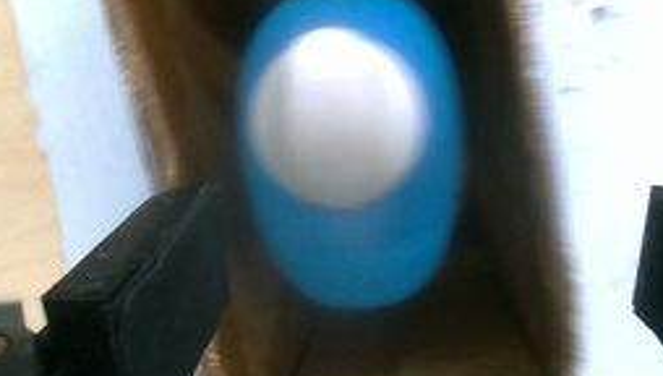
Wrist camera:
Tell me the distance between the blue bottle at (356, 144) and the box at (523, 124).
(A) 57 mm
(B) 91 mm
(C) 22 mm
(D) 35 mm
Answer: (A)
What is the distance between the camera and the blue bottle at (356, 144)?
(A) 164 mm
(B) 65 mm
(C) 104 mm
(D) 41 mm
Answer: (C)
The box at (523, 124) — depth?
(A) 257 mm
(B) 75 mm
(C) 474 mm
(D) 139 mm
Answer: (D)
